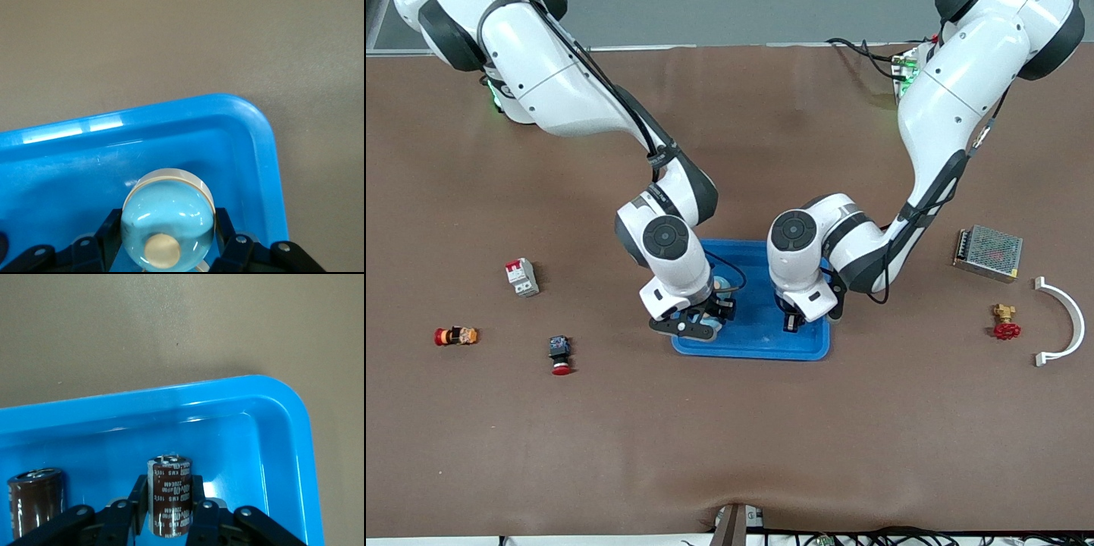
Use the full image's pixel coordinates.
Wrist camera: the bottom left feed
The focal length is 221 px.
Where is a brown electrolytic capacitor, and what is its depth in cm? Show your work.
Pixel: (169, 492)
Edge pixels: (148, 496), (191, 496)
Size in pixels = 191 − 148 = 43 px
Actual size ≈ 2.7 cm
Depth = focal length × actual size / size in pixels = 221 × 2.7 / 43 = 13.9 cm
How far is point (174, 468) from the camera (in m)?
0.13
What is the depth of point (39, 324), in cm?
15.6
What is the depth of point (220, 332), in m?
0.17
